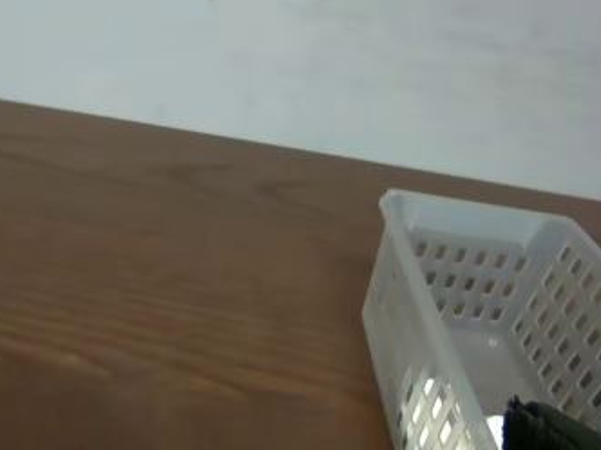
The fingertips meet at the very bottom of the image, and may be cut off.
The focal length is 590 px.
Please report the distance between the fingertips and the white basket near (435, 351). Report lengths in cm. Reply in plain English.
19 cm, roughly.
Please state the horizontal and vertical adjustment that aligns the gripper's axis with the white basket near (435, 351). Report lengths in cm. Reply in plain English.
The gripper should go 9 cm to the right and 9 cm down.
